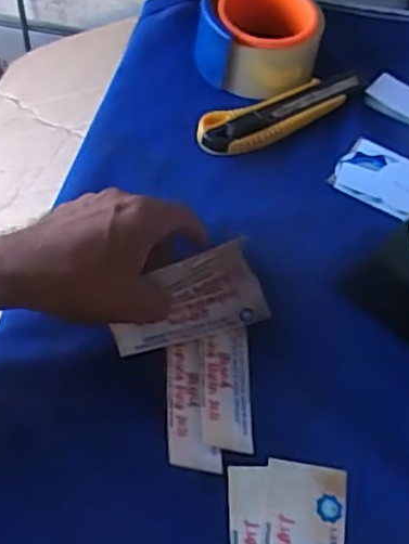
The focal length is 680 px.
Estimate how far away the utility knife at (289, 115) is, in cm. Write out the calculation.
Opposite edges: (196, 138), (361, 86)
True span across the line of sight ≈ 13.9 cm
Span in the image = √((361 − 196)² + (138 − 86)²) = 173 px
Depth = focal length × true span / span in the image = 680 × 13.9 / 173 = 54.6 cm
